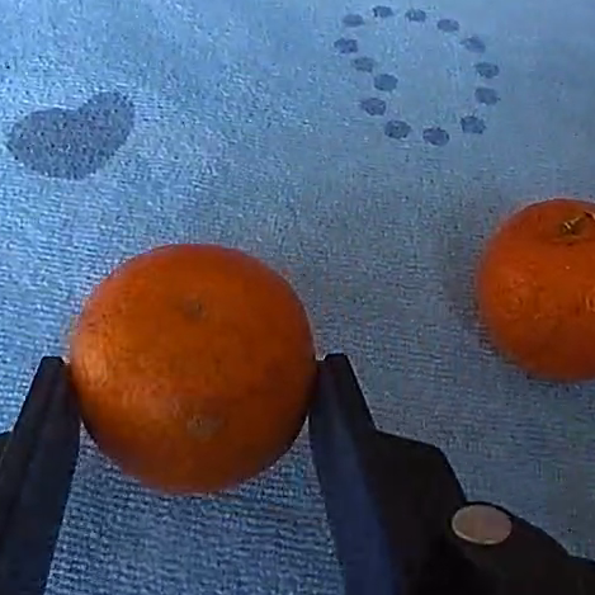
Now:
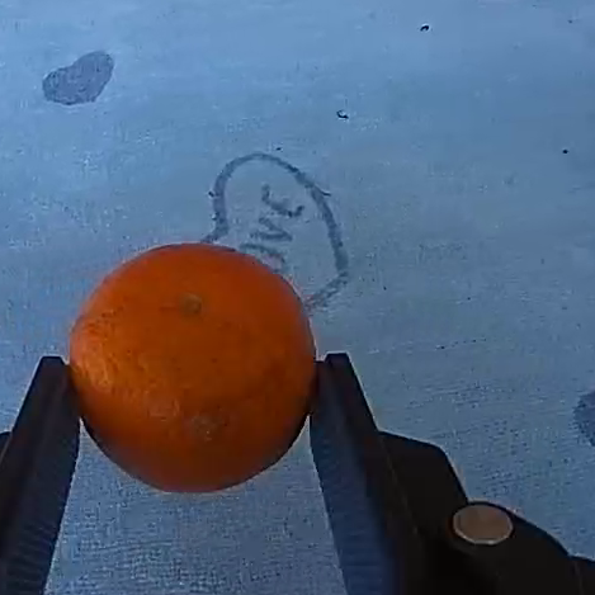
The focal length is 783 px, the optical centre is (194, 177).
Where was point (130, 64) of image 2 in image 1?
out of view
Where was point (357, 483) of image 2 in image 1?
on the gripper
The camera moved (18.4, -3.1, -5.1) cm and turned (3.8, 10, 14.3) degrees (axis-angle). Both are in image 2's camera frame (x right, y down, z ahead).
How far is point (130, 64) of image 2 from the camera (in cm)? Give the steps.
Match in image 1: out of view, so can't triangulate
Estimated depth: about 34.1 cm
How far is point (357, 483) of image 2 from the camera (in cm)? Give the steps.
Match in image 1: it moves with the camera, so can't triangulate
Estimated depth: about 9.1 cm
